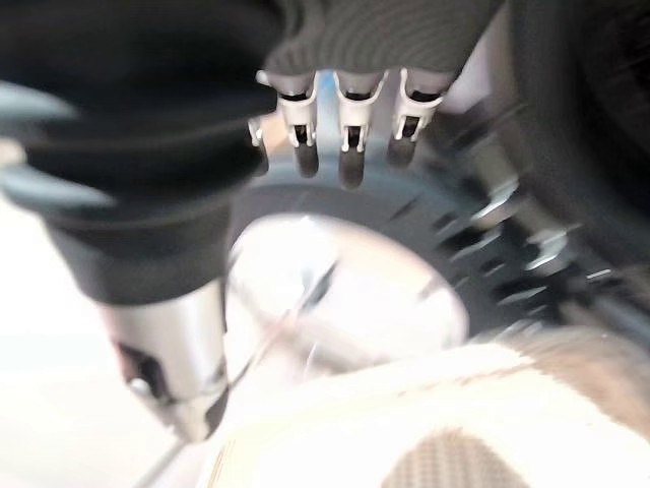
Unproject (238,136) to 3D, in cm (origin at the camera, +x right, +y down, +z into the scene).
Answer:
(-1.4, -2.4, 6.3)

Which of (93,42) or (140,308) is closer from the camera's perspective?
(93,42)

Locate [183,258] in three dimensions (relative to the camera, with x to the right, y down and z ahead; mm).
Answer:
(-27, 0, 67)

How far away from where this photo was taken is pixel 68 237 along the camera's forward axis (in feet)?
0.200

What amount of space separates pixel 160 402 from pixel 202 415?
0.014 meters

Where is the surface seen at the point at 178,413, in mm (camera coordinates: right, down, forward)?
(-39, 45, 95)

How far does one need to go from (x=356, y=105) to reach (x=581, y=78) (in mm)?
168

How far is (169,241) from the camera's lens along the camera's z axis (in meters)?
0.064

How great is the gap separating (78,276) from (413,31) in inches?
3.36

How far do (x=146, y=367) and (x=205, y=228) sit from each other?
1.69 inches

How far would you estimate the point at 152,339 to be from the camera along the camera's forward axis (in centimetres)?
7.7

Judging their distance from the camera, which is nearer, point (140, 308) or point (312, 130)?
point (140, 308)

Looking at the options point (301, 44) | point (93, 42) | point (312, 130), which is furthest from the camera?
point (312, 130)

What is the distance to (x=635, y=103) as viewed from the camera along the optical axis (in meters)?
0.193

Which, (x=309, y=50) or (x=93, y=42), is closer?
(x=93, y=42)

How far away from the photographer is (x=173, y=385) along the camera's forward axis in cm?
8.8

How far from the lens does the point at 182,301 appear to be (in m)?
0.074

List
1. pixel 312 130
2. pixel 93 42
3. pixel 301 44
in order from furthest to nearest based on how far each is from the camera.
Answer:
pixel 312 130 → pixel 301 44 → pixel 93 42

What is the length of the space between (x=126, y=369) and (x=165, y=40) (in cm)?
7.7

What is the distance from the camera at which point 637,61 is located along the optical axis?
0.592 feet

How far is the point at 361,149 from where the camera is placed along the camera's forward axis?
6.30 inches

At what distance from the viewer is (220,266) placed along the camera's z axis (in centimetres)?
7.4
